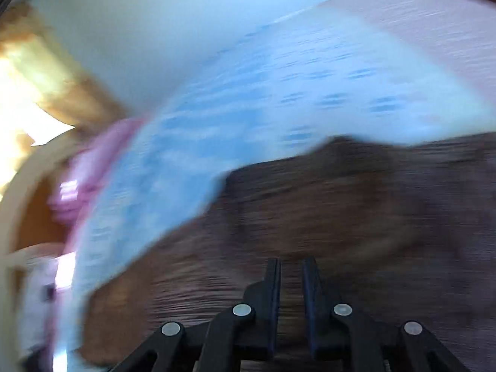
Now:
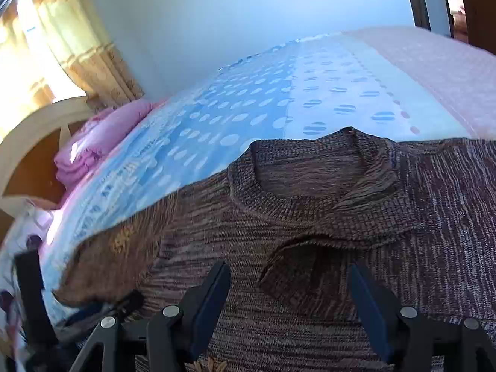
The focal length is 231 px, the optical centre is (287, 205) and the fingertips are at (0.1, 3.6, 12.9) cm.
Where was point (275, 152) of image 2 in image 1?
[255, 184]
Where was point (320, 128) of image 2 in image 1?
[305, 136]
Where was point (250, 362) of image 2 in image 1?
out of view
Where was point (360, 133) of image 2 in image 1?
[355, 144]
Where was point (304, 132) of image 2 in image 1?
[287, 146]
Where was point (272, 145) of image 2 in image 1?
[250, 175]
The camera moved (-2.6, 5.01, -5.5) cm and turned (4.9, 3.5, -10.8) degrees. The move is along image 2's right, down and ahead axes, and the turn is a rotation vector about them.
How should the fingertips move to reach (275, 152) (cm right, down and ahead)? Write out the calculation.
Same point in image 1: (255, 184)
Lens distortion: small
Without the rotation = (255, 184) rotated by (-4.9, -3.5, 10.8) degrees = (243, 197)
Shift in y = 197 - 152 = 45 px
Pixels from centre = 197 - 205 = -8 px
Depth = (focal length * move down - pixels from centre * move ahead) / shift = (231 * 5.01 - (-8) * (-5.5)) / 45 = (1157.31 - 44) / 45 = 1113.31 / 45 = 24.7 cm
Right of the camera = (x - centre x) * depth / focal length = (275 - 287) * 24.7 / 231 = -1.3 cm
Down from the camera = (y - centre y) * depth / focal length = (152 - 205) * 24.7 / 231 = -5.7 cm
Offset = (right, down, depth) - fingertips = (-1.3, -5.7, 24.7) - (0.1, 3.6, 12.9) = (-1.4, -9.3, 11.8) cm
Between the fingers? no
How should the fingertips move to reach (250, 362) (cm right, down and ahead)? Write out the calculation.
Same point in image 1: out of view, so can't triangulate
Depth by eye: about 11.6 cm
Right of the camera: about -2.2 cm
Down from the camera: about 9.6 cm
Offset = (right, down, depth) - fingertips = (-2.2, 9.6, 11.6) - (0.1, 3.6, 12.9) = (-2.3, 6.0, -1.3) cm
Between the fingers? no
